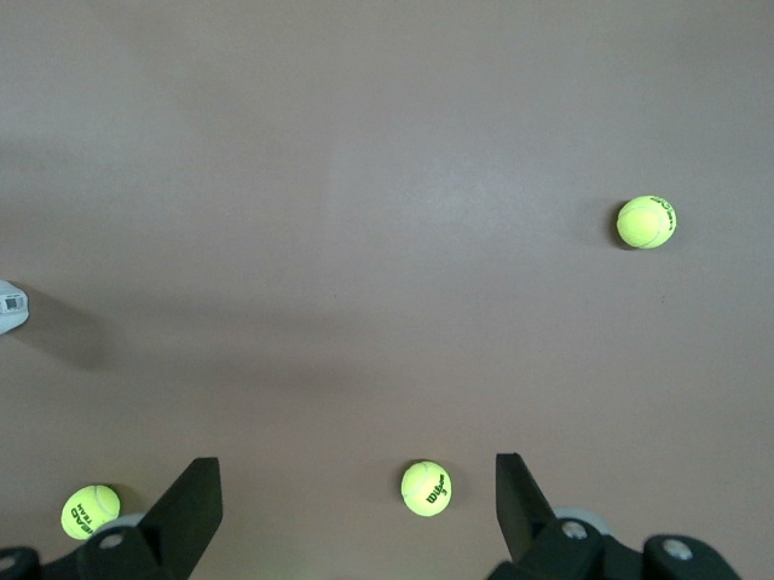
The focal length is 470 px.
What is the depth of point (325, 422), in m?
0.662
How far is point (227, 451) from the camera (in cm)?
66.8
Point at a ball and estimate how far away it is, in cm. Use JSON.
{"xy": [646, 224], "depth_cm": 57.3}
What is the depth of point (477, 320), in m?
0.644
